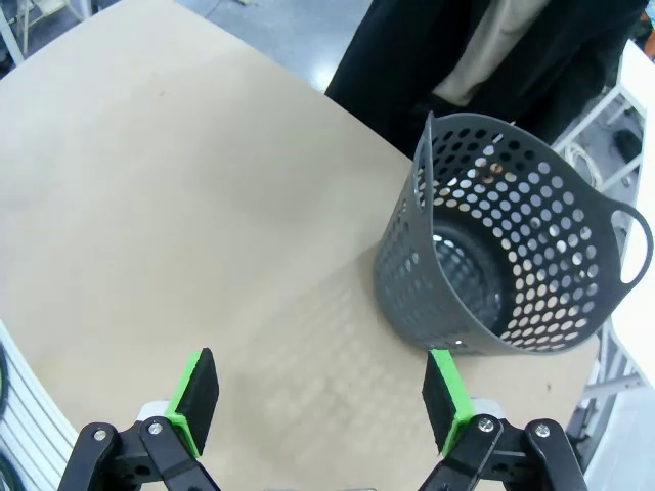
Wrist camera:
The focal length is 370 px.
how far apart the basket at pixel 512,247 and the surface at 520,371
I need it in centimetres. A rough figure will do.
18 cm

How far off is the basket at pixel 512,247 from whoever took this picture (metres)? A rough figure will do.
0.45 m

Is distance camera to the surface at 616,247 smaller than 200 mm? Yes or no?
no

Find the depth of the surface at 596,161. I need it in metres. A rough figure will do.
2.11 m

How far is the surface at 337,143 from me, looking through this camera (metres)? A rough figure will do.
0.53 m

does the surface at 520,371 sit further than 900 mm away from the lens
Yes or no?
no

